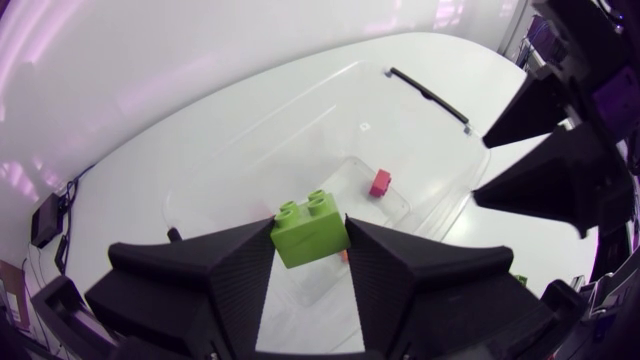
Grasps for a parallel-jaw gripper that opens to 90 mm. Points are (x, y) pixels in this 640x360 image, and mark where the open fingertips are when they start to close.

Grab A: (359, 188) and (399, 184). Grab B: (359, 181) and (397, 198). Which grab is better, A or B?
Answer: B

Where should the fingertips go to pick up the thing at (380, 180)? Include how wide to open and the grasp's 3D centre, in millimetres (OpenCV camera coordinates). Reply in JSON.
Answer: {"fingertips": [[366, 181], [392, 193]], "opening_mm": 46, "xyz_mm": [108, 39, 344]}

